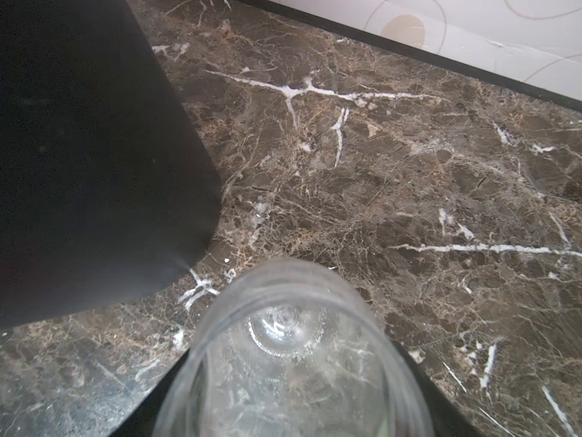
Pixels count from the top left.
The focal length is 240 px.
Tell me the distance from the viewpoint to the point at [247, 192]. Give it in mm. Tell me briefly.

Looks like 258 mm.

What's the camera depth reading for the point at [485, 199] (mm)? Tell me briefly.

It's roughly 267 mm from the lens.

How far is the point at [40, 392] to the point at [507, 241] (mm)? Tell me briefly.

It's about 467 mm.

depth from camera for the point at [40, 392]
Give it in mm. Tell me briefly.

215 mm.

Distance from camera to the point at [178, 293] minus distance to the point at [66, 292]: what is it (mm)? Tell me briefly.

It's 114 mm deeper.

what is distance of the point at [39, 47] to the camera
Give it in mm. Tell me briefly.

The point at [39, 47] sits about 68 mm away.

